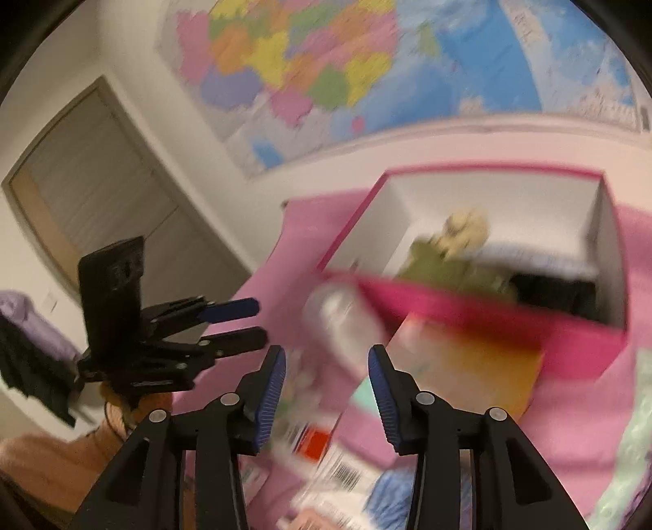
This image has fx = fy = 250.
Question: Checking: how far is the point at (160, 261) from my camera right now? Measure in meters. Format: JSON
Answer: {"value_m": 1.158}

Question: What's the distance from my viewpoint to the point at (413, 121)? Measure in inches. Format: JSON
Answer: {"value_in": 10.9}

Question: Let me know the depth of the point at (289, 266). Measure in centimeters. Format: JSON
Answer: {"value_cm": 48.7}

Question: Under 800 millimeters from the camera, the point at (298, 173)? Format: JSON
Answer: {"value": true}

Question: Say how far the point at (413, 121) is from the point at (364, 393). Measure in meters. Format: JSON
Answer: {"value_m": 0.335}

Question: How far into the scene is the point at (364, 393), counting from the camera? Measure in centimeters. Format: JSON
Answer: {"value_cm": 18.4}

